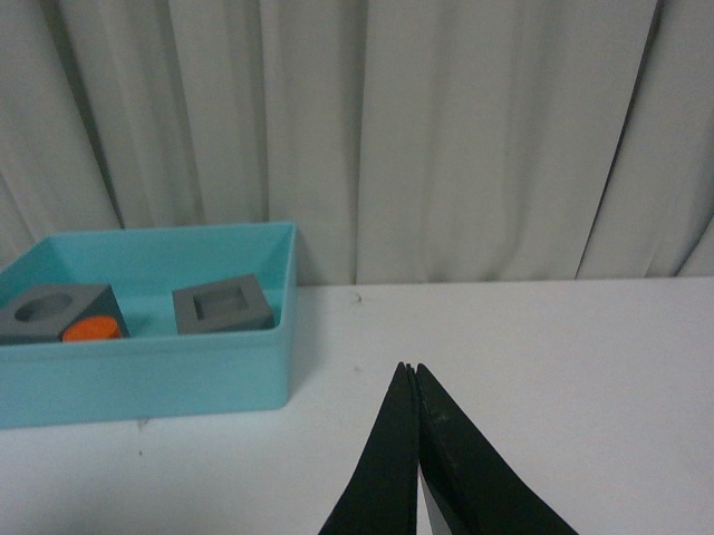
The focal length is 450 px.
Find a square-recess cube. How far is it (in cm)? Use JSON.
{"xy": [224, 305], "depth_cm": 46.9}
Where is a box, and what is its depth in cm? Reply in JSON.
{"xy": [152, 373], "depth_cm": 39.7}
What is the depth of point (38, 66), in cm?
46.8
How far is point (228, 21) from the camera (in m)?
0.451
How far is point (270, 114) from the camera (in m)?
0.493
